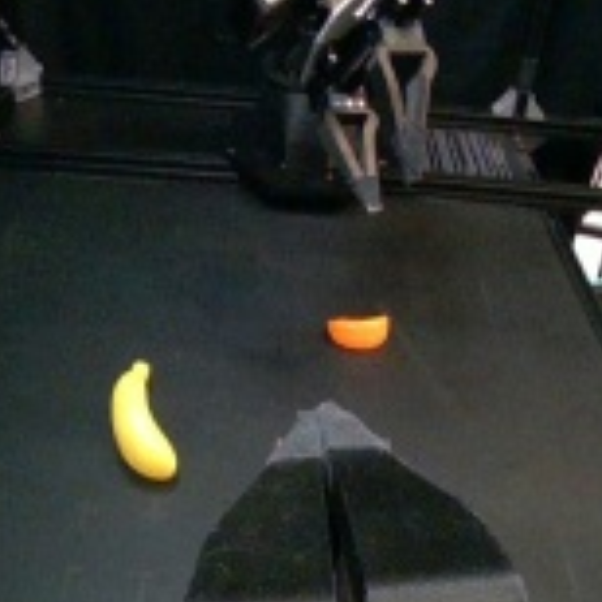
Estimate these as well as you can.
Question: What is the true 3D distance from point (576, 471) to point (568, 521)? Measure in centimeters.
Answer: 4.7 cm.

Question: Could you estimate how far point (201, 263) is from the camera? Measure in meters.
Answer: 0.683 m.

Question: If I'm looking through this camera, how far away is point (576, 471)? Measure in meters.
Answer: 0.515 m.

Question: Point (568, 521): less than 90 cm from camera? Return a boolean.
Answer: True

